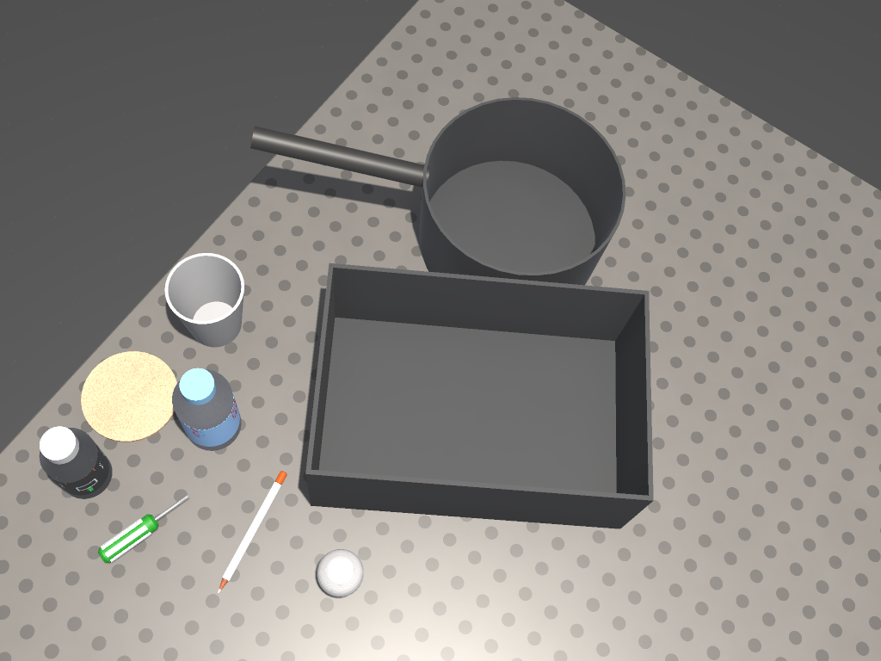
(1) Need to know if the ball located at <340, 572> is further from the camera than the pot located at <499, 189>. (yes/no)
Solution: No.
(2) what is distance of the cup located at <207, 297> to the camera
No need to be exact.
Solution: Approx. 105cm.
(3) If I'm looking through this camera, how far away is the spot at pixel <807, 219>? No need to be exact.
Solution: Approx. 115cm.
